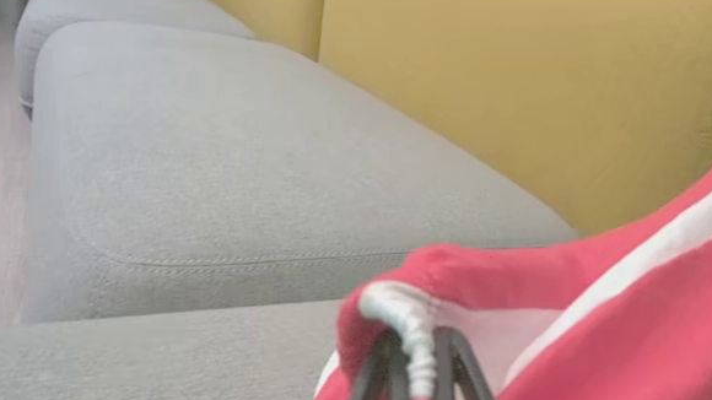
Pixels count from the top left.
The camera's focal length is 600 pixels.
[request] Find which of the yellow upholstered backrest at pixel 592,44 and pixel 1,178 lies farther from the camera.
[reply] Pixel 1,178 sits farther back.
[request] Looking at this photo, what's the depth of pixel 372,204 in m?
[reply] Depth: 0.604 m.
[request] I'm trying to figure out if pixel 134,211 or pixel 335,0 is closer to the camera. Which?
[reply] It looks like pixel 134,211 is nearer.
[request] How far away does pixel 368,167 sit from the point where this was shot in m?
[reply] Around 0.677 m.
